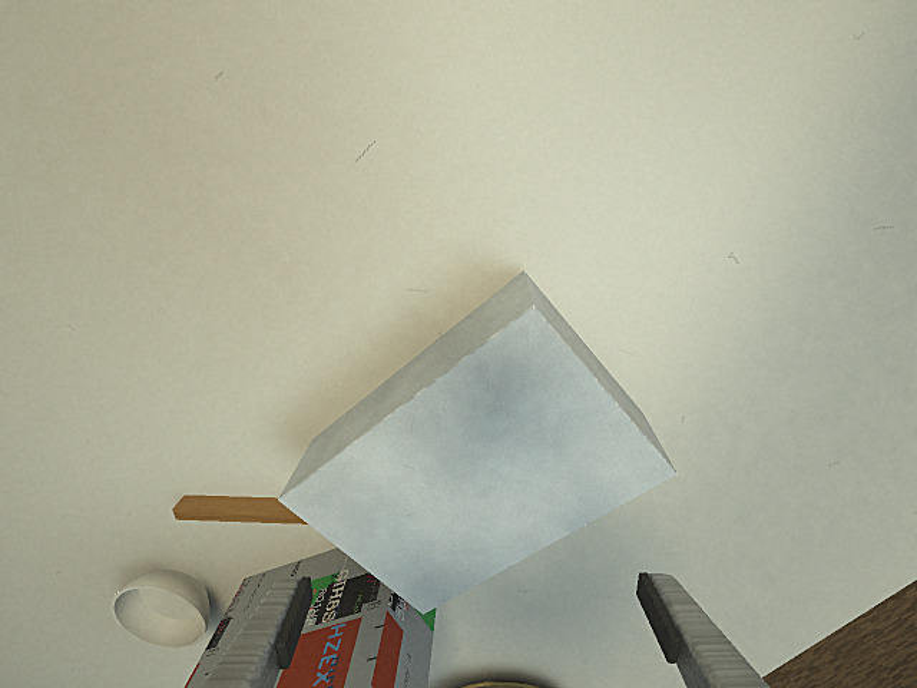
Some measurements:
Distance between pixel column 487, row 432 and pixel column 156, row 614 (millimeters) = 334
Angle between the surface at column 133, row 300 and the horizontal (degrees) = 0
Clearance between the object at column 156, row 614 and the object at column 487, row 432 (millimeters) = 159
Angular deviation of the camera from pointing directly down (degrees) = 25
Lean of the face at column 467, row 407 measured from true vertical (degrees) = 90
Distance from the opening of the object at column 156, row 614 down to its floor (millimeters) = 17
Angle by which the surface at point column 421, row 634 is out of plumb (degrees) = 0
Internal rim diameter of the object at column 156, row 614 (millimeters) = 64
